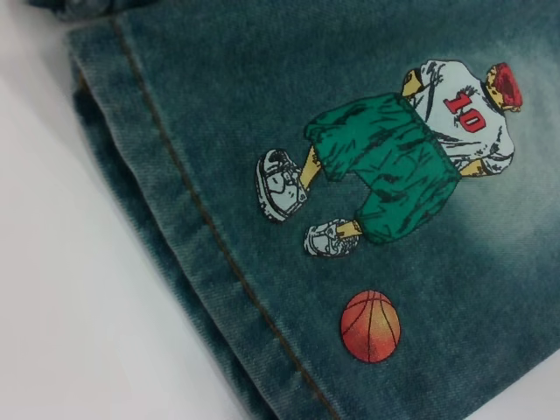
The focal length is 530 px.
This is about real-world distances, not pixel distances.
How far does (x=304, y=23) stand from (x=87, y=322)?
5.23 inches

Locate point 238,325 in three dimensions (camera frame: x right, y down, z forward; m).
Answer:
(-0.013, 0.038, 0.184)

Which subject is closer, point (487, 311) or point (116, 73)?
point (116, 73)

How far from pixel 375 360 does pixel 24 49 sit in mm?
165

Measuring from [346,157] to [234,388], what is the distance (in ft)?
0.32

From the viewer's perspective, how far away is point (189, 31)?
185mm

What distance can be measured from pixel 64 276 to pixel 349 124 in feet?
0.41

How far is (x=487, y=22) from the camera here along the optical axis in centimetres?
25.8

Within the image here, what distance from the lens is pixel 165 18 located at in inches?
7.12

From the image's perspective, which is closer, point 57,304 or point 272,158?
point 57,304

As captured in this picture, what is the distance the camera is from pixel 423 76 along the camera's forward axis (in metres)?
0.24

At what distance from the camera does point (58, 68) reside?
0.568ft

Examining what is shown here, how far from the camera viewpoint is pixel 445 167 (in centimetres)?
23.9

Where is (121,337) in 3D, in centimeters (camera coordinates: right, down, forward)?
(-4.8, 3.8, 16.8)

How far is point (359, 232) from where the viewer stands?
21.4 centimetres

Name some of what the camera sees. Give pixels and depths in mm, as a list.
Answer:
- player [412, 149]: 232 mm

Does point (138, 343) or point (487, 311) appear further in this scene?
point (487, 311)

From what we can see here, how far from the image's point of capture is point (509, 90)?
268mm
